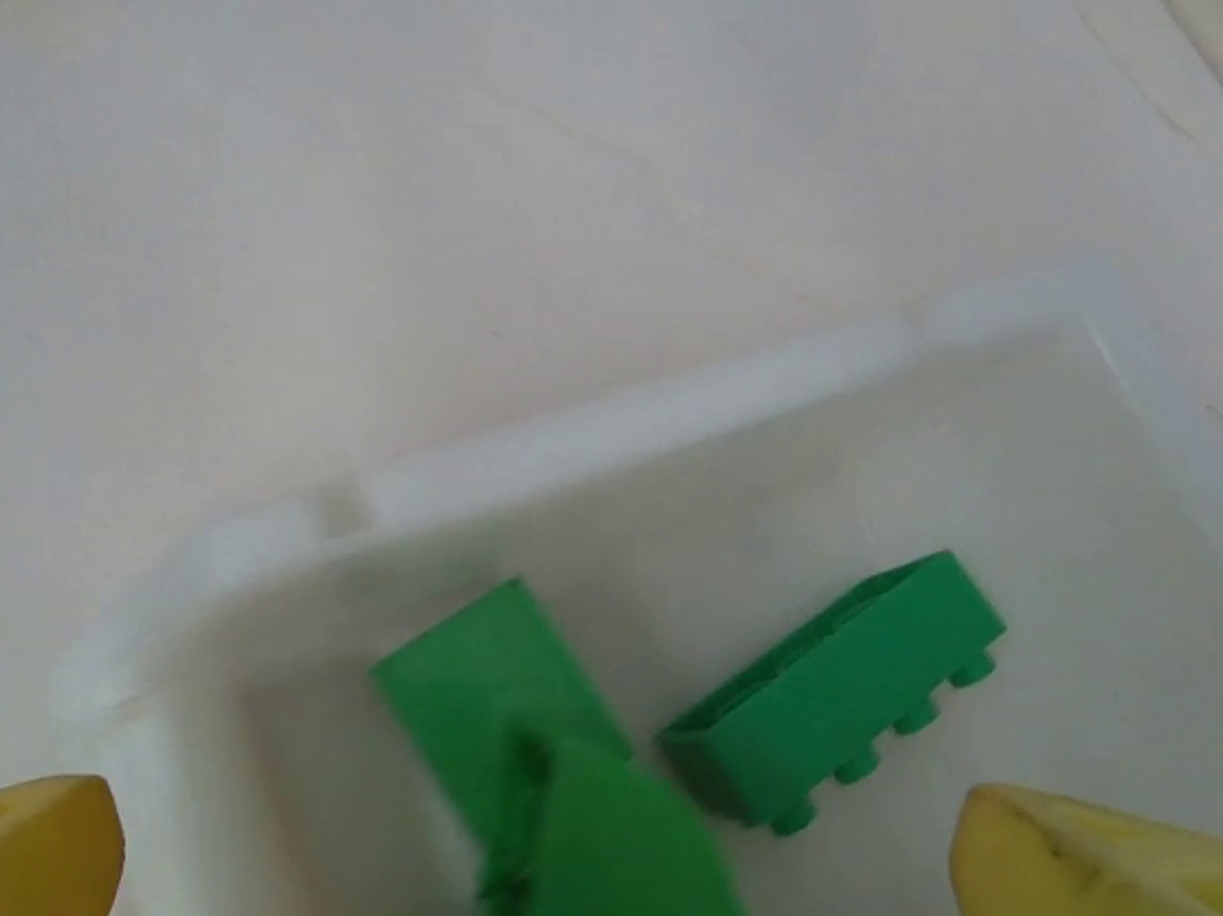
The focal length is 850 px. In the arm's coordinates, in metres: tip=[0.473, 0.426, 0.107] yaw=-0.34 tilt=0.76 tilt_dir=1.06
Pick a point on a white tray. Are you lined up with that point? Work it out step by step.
White tray: pixel (640, 443)
Spot straight below the gripper: (489, 801)
Error right in the picture: about 0.015 m
Error up in the picture: about 0.049 m
Picture right, in the arm's axes = (cos(yaw), sin(yaw)) = (cos(-0.34), sin(-0.34)) = (0.943, -0.333)
Picture up, in the arm's axes = (-sin(yaw), cos(yaw)) = (0.333, 0.943)
Move = error right * picture right + error up * picture up = 0.015 * (0.943, -0.333) + 0.049 * (0.333, 0.943) = (0.030, 0.041) m
New position = tip + move = (0.473, 0.426) + (0.030, 0.041) = (0.503, 0.467) m
Length of the move = sqrt(0.030^2 + 0.041^2) = 0.051 m
Lined up (within 0.02 m)? 0.051 >= 0.02, so no
